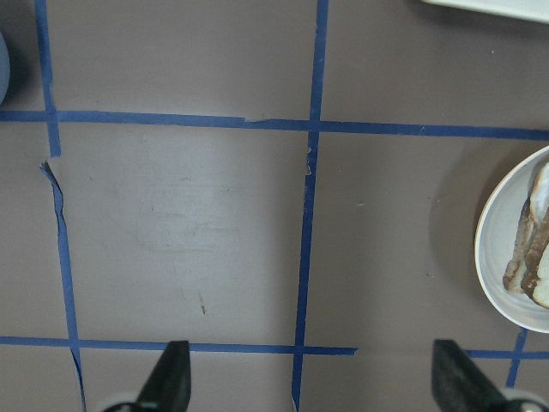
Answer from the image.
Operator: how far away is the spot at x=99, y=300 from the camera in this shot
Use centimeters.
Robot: approximately 41.3 centimeters
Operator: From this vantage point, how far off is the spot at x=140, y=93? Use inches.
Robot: approximately 14.1 inches
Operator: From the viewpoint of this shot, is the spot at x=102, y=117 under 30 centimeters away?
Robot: no
